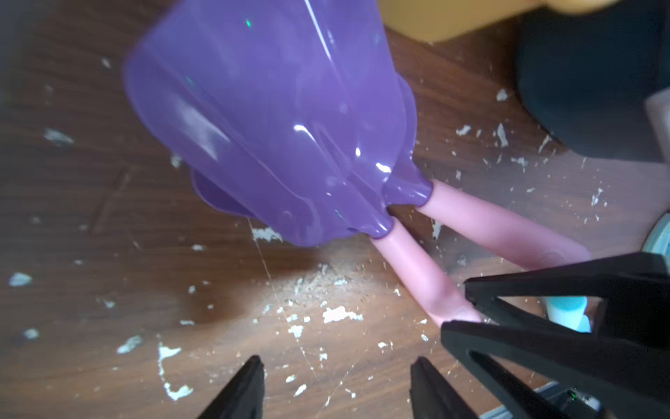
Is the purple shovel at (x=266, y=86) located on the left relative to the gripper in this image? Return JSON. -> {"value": true}
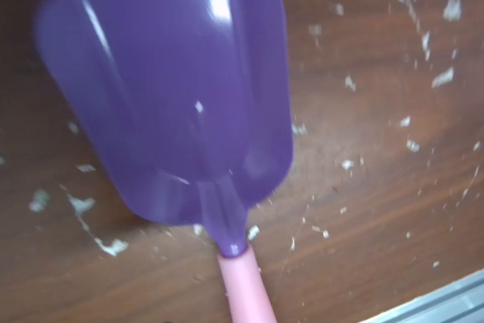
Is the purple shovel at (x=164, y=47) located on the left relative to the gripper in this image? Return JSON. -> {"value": true}
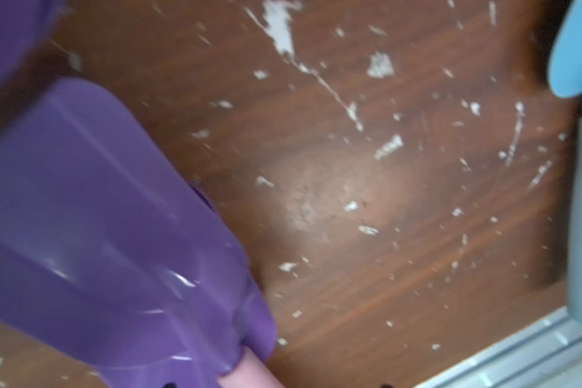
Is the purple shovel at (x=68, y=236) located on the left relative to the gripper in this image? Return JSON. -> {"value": true}
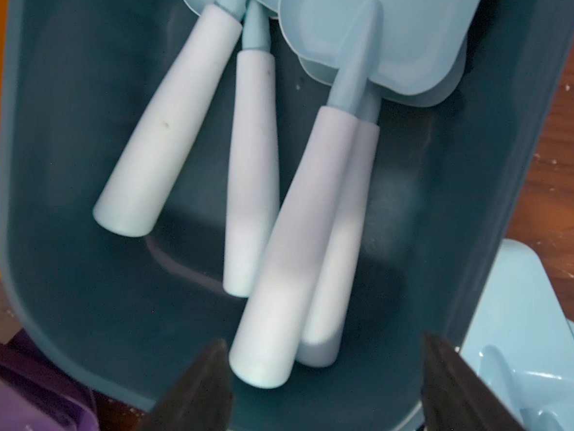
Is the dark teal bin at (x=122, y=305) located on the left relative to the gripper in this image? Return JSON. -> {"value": true}
